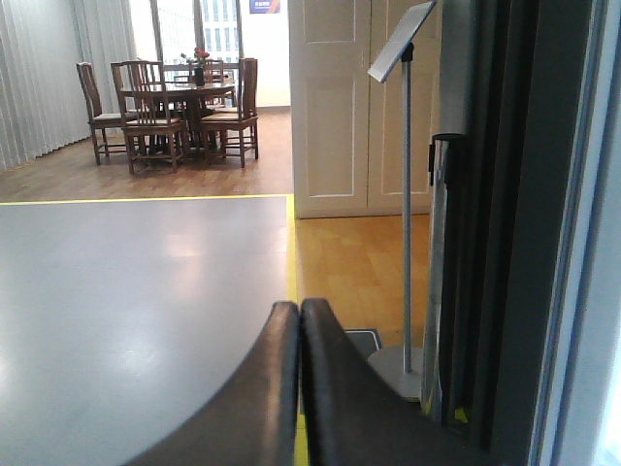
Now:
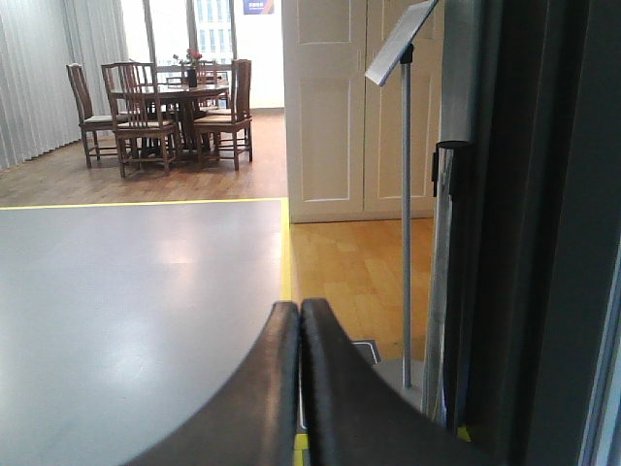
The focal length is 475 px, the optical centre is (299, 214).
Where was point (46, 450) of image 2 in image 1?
[62, 429]
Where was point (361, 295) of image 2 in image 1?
[364, 287]
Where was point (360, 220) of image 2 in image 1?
[364, 216]
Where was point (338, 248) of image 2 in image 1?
[342, 242]
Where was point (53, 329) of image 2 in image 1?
[67, 318]
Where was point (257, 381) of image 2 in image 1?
on the gripper
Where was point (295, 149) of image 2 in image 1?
[300, 146]
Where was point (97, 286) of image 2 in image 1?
[108, 278]
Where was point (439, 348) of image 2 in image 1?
[436, 330]
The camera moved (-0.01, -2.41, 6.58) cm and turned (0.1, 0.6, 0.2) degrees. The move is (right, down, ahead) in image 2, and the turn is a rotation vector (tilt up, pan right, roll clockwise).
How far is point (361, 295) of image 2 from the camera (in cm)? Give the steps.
Same point in image 1: (364, 287)
Lens distortion: small
Without the rotation = (364, 287) rotated by (-0.1, -0.6, -0.2) degrees = (359, 288)
Parallax in y = 288 − 295 = -7 px, too small to triangulate
Depth by eye ≈ 217.9 cm
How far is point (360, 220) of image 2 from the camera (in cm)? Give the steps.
Same point in image 1: (364, 216)
Lens distortion: small
Without the rotation = (364, 216) rotated by (-0.1, -0.6, -0.2) degrees = (359, 217)
Parallax in y = 217 − 220 = -3 px, too small to triangulate
Depth by eye ≈ 308.9 cm
